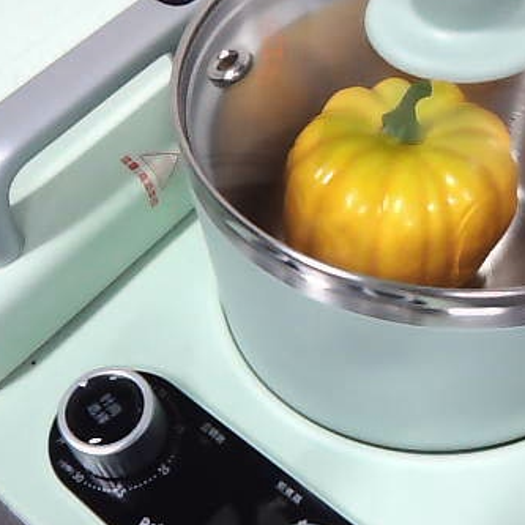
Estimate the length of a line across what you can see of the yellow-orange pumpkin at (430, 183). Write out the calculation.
Actual size ≈ 7.6 cm
Edge pixels: (286, 168), (516, 193)
Apparent size = sqrt((516 - 286)^2 + (193 - 168)^2) = 231 px
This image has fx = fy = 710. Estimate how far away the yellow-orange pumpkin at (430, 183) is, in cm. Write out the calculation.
Distance from the camera = focal length * actual size / apparent size = 710 * 7.6 / 231 = 23.4 cm
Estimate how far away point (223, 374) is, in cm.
26.3
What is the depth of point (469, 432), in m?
0.225
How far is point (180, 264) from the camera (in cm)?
29.0
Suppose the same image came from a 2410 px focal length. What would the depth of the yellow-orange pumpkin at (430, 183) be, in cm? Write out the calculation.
Distance from the camera = focal length * actual size / apparent size = 2410 * 7.6 / 231 = 79.3 cm
